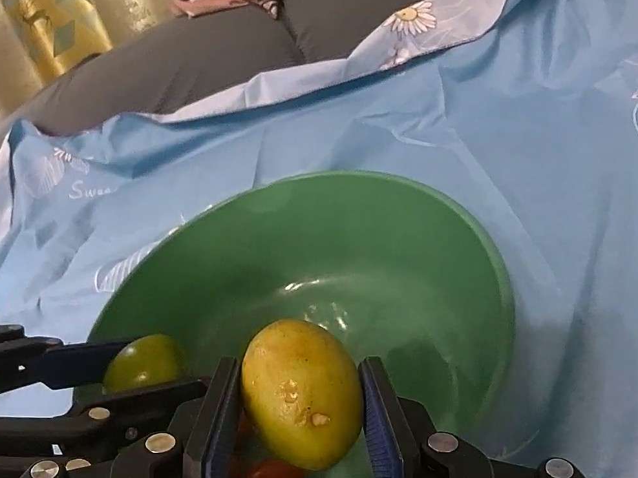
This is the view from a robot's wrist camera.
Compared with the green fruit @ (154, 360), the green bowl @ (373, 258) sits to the right in the photo.
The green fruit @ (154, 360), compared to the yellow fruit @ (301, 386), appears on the left side in the image.
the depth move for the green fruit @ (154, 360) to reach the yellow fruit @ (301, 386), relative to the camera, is closer
